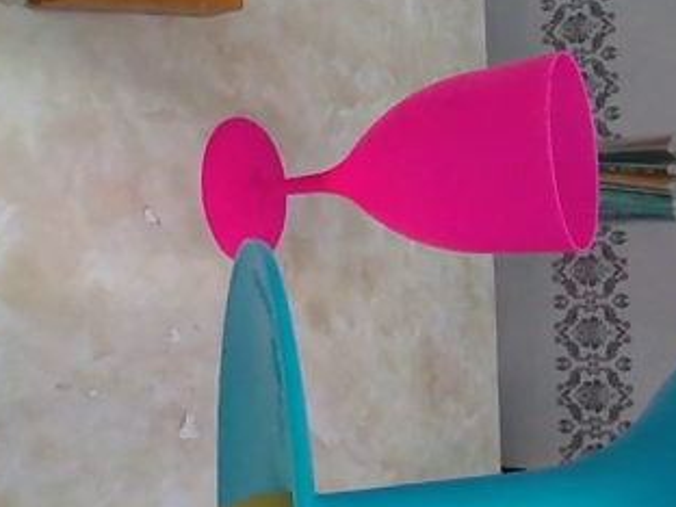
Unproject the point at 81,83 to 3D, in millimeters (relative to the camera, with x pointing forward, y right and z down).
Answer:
(333, -102, -67)

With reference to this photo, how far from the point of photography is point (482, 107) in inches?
13.31

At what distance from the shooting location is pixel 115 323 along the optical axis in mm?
345

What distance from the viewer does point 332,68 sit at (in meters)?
0.53

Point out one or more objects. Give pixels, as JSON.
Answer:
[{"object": "pink glass", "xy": [460, 157]}]

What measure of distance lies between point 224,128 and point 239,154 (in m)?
0.02

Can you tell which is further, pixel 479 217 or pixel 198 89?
pixel 198 89

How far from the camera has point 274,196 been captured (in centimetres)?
45.0

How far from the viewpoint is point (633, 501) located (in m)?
0.12

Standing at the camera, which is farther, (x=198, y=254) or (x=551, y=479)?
(x=198, y=254)

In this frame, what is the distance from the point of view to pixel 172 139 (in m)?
0.38

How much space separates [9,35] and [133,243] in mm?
98

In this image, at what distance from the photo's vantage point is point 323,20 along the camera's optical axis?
520 millimetres

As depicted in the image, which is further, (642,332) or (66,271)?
(642,332)

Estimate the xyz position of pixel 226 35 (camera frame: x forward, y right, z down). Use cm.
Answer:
(42.6, -5.6, -11.0)

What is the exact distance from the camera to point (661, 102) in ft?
2.64

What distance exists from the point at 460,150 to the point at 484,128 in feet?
0.04

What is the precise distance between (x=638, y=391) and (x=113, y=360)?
1.953 ft
